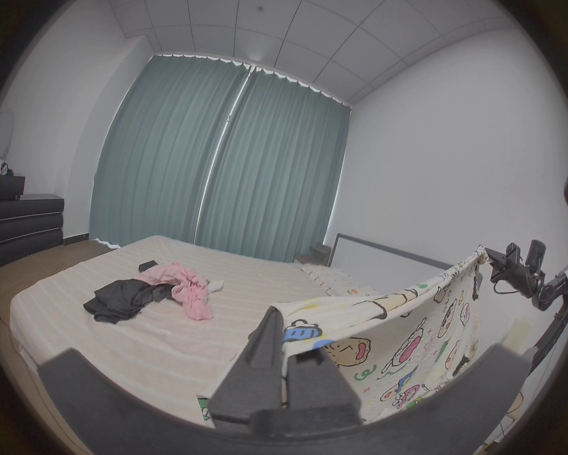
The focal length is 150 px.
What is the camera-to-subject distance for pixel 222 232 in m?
1.713

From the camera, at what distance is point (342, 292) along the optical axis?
94.4cm

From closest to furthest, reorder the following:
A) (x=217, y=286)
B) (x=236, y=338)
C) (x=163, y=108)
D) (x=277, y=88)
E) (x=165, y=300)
(x=236, y=338) → (x=165, y=300) → (x=217, y=286) → (x=163, y=108) → (x=277, y=88)

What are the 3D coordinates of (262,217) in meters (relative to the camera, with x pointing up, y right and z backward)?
(0.125, -0.239, -1.829)

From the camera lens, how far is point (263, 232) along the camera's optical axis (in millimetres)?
1851

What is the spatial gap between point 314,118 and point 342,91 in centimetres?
65.7

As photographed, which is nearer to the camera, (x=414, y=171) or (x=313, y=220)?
(x=414, y=171)

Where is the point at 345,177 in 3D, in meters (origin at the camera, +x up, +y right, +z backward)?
(0.660, 0.834, -1.883)

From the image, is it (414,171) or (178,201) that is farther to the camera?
(178,201)

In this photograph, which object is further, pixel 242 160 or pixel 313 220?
pixel 313 220

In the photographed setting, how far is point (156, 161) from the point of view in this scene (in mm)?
1393

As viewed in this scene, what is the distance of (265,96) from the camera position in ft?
5.331

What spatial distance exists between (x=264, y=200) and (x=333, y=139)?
1323 millimetres

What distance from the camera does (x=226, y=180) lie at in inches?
65.03

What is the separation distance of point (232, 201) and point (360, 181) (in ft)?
4.869

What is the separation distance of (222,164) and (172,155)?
62.7 cm

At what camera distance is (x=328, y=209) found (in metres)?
2.056

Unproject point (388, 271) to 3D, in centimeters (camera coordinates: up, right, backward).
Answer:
(-33.8, 81.4, -101.5)

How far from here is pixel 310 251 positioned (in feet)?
6.828

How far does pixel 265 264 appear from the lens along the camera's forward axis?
4.766 ft

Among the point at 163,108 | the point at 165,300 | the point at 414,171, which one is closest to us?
the point at 165,300

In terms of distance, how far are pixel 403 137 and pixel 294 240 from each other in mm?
1675

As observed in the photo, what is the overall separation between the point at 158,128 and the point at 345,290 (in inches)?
100.87
